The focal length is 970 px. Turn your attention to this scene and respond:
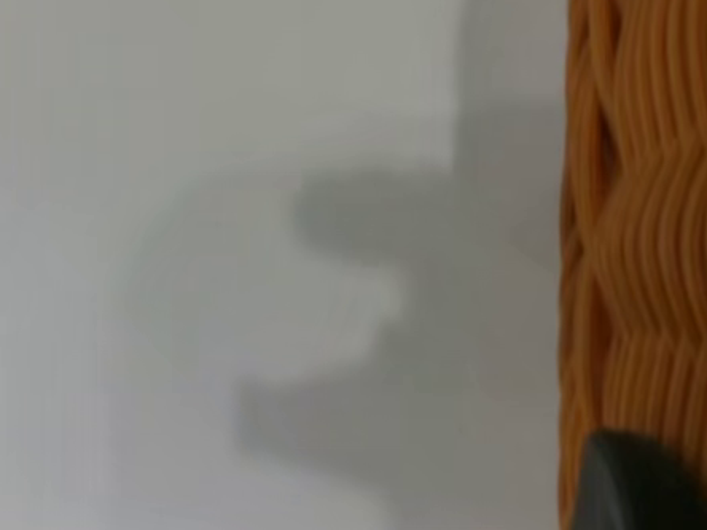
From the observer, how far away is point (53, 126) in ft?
1.123

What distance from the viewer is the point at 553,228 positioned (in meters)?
0.327

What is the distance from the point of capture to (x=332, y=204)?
33.4 cm

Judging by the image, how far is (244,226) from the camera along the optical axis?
13.26 inches

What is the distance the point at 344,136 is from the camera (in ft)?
1.093

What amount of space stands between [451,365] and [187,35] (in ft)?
0.477

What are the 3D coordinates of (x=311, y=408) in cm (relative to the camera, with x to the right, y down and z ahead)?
(-1.5, 5.0, 33.5)

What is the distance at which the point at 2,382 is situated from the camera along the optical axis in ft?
1.132

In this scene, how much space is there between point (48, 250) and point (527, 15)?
0.601 feet

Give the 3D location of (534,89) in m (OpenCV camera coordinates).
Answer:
(0.060, -0.058, 0.327)

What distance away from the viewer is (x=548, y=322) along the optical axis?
0.327 metres

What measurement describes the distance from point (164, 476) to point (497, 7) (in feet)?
0.646

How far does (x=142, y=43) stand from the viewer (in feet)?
1.113

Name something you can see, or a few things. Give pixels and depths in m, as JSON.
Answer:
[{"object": "table", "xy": [110, 282], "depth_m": 0.341}]

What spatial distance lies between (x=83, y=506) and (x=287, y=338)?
9.5 centimetres
